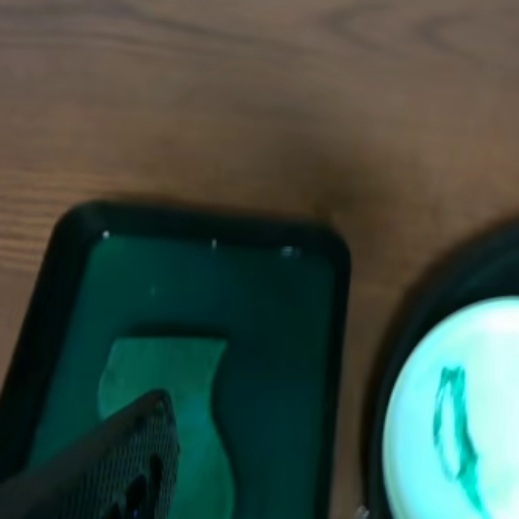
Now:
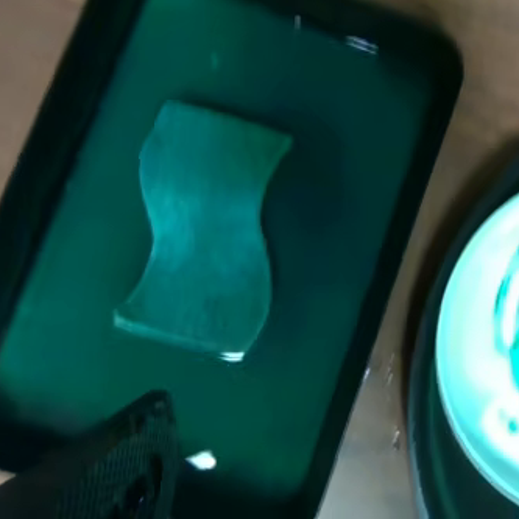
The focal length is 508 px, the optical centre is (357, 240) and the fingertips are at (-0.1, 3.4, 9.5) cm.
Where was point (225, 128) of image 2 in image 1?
[167, 348]
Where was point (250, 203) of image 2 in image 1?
[199, 407]
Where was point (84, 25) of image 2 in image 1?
[40, 289]
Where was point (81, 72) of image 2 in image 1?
[41, 330]
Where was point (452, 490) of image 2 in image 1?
out of view
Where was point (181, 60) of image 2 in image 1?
[124, 298]
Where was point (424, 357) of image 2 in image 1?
[381, 506]
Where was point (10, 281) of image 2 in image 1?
out of view
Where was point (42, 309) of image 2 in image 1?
out of view
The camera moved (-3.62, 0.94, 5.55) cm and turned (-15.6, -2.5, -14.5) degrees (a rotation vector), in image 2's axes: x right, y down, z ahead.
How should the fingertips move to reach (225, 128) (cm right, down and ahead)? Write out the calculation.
In image 1: (167, 348)
Lens distortion: small
With the camera's turn undone = (167, 348) rotated by (15.6, 2.5, 14.5) degrees = (190, 162)
Shift in x = 190 − 225 = -35 px
Pixels from centre = 190 − 357 = -167 px
Depth = (focal length × move right − pixels from centre × move ahead) ÷ shift = (508 × (-3.62) − (-167) × 5.55) ÷ (-35) = (-1838.96 − (-926.85)) ÷ (-35) = -912.11 ÷ (-35) = 26.1 cm
Right of the camera = (x − centre x) × depth ÷ focal length = (225 − 357) × 26.1 ÷ 508 = -6.8 cm
Down from the camera = (y − centre y) × depth ÷ focal length = (128 − 240) × 26.1 ÷ 508 = -5.8 cm
Offset = (right, down, depth) − fingertips = (-6.8, -5.8, 26.1) − (-0.1, 3.4, 9.5) = (-6.7, -9.2, 16.6) cm
Between the fingers? no
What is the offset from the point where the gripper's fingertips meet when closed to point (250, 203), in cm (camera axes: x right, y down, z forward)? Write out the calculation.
In image 1: (199, 407)
Lens distortion: small
With the camera's turn undone = (199, 407) rotated by (15.6, 2.5, 14.5) degrees = (211, 224)
Shift in x = 211 − 250 = -39 px
Pixels from centre = 211 − 357 = -146 px
Depth = (focal length × move right − pixels from centre × move ahead) ÷ shift = (508 × (-3.62) − (-146) × 5.55) ÷ (-39) = (-1838.96 − (-810.3)) ÷ (-39) = -1028.66 ÷ (-39) = 26.4 cm
Right of the camera = (x − centre x) × depth ÷ focal length = (250 − 357) × 26.4 ÷ 508 = -5.6 cm
Down from the camera = (y − centre y) × depth ÷ focal length = (203 − 240) × 26.4 ÷ 508 = -1.9 cm
Offset = (right, down, depth) − fingertips = (-5.6, -1.9, 26.4) − (-0.1, 3.4, 9.5) = (-5.5, -5.3, 16.9) cm
Between the fingers? no
